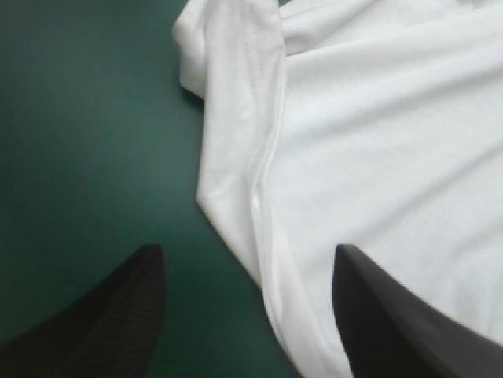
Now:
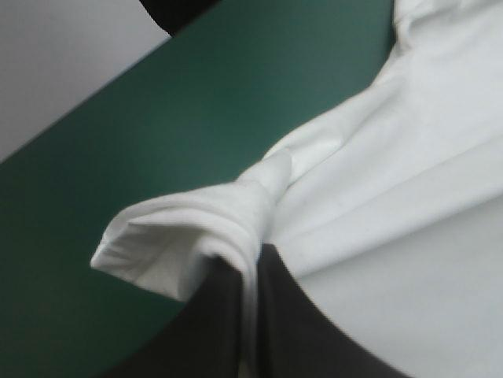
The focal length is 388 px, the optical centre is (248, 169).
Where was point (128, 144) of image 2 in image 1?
out of view
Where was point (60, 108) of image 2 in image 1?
out of view
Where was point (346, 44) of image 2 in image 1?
out of view
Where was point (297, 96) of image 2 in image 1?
out of view
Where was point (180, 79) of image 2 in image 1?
out of view
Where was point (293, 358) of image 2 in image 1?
on the gripper
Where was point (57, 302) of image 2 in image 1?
out of view
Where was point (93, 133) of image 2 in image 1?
out of view
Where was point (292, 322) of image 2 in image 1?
on the gripper
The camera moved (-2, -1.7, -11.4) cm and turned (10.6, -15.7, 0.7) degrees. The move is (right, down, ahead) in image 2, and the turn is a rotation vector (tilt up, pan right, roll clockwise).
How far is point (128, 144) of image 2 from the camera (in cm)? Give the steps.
Match in image 1: out of view, so can't triangulate
Depth ≈ 41.3 cm
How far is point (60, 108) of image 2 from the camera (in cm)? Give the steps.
Match in image 1: out of view, so can't triangulate
Depth ≈ 143.9 cm
